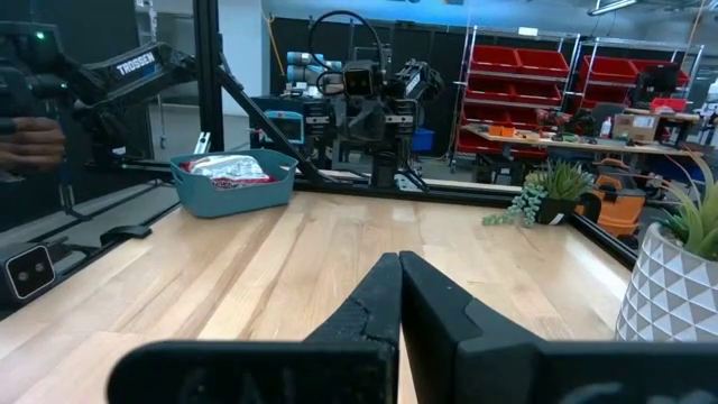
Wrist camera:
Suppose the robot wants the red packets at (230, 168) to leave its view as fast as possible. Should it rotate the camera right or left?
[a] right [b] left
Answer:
[a] right
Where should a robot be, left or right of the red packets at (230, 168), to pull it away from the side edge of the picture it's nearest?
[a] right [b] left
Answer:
[a] right
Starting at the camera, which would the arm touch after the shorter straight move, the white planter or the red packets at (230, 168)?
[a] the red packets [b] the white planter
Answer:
[b] the white planter
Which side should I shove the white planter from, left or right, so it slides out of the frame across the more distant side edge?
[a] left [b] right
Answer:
[b] right
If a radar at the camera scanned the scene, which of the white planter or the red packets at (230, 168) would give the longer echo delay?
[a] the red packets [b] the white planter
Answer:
[a] the red packets
